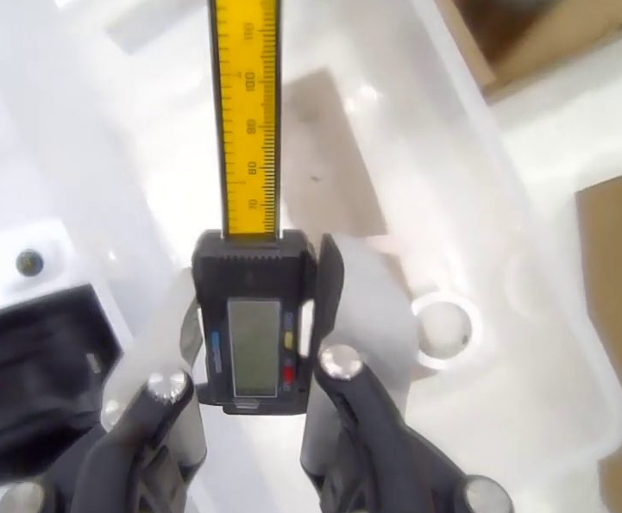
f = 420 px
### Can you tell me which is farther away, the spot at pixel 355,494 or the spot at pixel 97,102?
spot at pixel 97,102

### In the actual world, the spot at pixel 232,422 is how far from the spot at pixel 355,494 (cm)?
22.7

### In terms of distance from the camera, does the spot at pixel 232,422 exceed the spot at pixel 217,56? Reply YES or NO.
YES

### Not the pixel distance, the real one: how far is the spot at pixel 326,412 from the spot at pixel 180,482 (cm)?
3.5

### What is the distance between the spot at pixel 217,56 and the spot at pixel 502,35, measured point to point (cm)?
21.7

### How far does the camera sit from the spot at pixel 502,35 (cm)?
24.6

